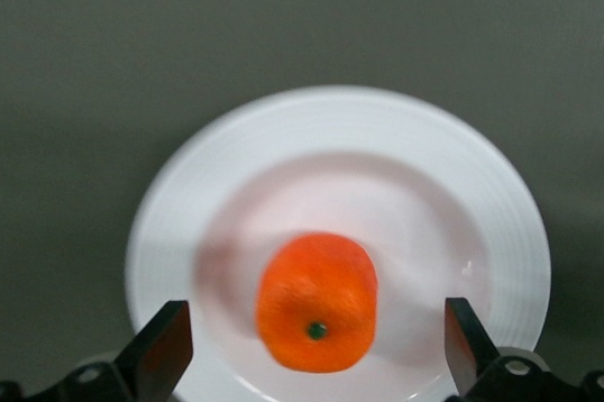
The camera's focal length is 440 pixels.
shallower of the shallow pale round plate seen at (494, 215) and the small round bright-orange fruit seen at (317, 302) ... The small round bright-orange fruit.
